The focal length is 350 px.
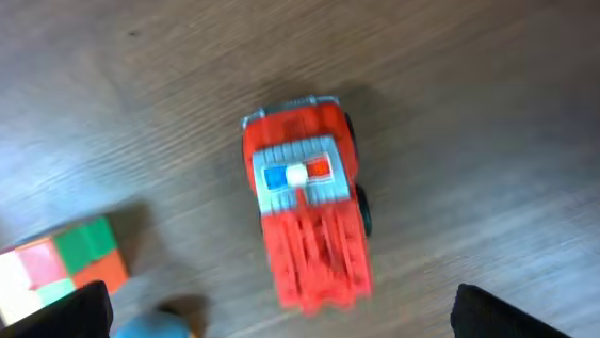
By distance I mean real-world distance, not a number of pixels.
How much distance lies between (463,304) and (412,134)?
14.1cm

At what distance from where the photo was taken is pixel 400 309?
235 millimetres

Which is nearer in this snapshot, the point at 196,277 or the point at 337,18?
the point at 337,18

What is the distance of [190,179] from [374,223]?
0.12 metres

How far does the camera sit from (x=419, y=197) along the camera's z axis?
0.733ft

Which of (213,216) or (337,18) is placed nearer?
(337,18)

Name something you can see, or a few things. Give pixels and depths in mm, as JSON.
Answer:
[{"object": "red toy truck", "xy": [309, 216], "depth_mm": 151}, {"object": "coloured cube", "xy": [53, 264], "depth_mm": 185}]

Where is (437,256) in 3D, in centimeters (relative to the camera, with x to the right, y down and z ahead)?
(8.9, 5.7, 22.8)

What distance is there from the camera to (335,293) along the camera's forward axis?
0.518 ft

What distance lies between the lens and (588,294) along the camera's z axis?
0.23 m

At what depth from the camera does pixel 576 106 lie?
0.696 feet

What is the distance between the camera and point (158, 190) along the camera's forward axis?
22.8 centimetres

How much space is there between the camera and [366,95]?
0.21 metres

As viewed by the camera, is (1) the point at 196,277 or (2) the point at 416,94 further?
(1) the point at 196,277

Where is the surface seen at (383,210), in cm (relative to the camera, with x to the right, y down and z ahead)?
(5.3, 2.7, 22.5)

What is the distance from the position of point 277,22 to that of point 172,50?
6.9cm

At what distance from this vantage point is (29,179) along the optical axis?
0.756ft

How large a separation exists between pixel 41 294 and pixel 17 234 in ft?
0.26
